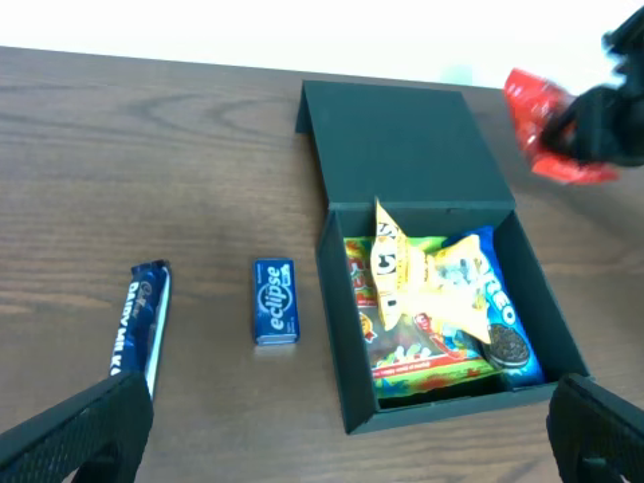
From the camera, which is not to the left of the other, the lid or the blue packet at pixel (511,353)?
The blue packet.
Suppose the blue packet at pixel (511,353) gets carried past the lid to its far side. Would it go left or right across the image?
Left.
